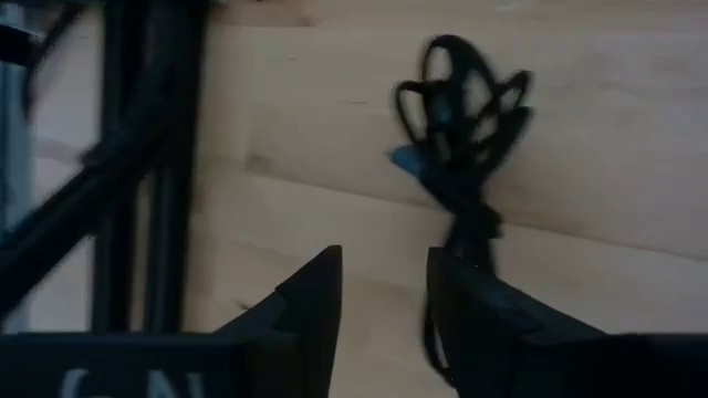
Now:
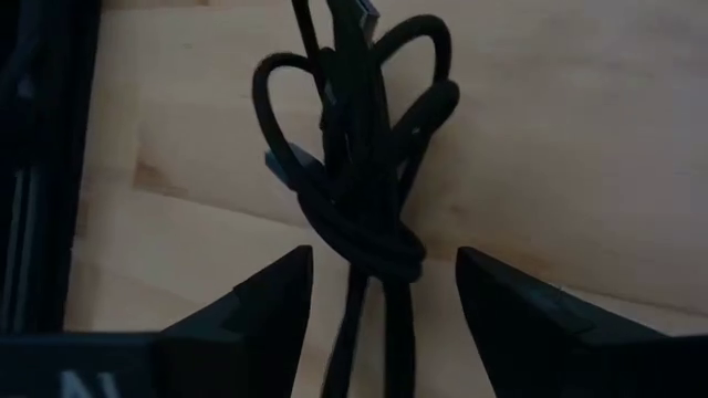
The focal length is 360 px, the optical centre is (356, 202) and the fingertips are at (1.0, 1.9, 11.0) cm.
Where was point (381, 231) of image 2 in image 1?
[476, 206]
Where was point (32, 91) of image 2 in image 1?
[166, 99]
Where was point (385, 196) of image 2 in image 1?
[480, 183]
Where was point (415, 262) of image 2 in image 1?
[493, 226]
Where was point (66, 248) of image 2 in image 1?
[187, 221]
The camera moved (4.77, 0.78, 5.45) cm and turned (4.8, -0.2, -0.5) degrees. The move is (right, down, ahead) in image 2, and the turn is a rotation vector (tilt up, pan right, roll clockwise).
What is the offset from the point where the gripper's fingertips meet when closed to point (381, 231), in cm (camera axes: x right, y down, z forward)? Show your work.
In image 1: (476, 206)
Lens distortion: small
With the camera's turn undone = (476, 206) rotated by (-4.8, 0.2, 0.5) degrees = (478, 237)
Shift in x = 478 − 381 = 97 px
Pixels from centre = 478 − 356 = 122 px
Depth = (focal length × move right − pixels from centre × move ahead) / shift = (360 × 4.77 − 122 × 5.45) / 97 = (1717.2 − 664.9) / 97 = 1052.3 / 97 = 10.8 cm
Right of the camera = (x − centre x) × depth / focal length = (381 − 356) × 10.8 / 360 = 0.8 cm
Down from the camera = (y − centre y) × depth / focal length = (231 − 202) × 10.8 / 360 = 0.9 cm
From the fingertips = (right, down, depth) − fingertips = (0.8, 0.9, 10.8) − (1.0, 1.9, 11.0) = (-0.2, -1.0, -0.2) cm
Between the fingers? yes
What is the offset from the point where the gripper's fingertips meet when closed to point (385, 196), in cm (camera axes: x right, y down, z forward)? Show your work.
In image 1: (480, 183)
Lens distortion: small
With the camera's turn undone = (480, 183) rotated by (-4.8, 0.2, 0.5) degrees = (481, 214)
Shift in x = 481 − 385 = 96 px
Pixels from centre = 481 − 356 = 125 px
Depth = (focal length × move right − pixels from centre × move ahead) / shift = (360 × 4.77 − 125 × 5.45) / 96 = (1717.2 − 681.25) / 96 = 1035.95 / 96 = 10.8 cm
Right of the camera = (x − centre x) × depth / focal length = (385 − 356) × 10.8 / 360 = 0.9 cm
Down from the camera = (y − centre y) × depth / focal length = (196 − 202) × 10.8 / 360 = -0.2 cm
From the fingertips = (right, down, depth) − fingertips = (0.9, -0.2, 10.8) − (1.0, 1.9, 11.0) = (-0.1, -2.1, -0.2) cm
Between the fingers? no
